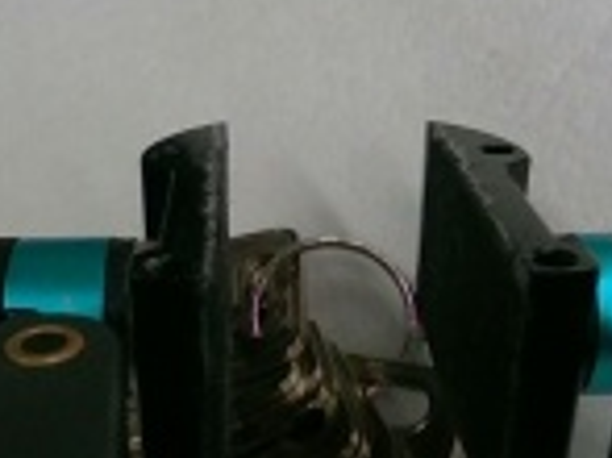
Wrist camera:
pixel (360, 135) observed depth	0.127 m
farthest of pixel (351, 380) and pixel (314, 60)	Pixel (314, 60)
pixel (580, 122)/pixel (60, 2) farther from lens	Pixel (60, 2)
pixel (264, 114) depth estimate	0.132 m
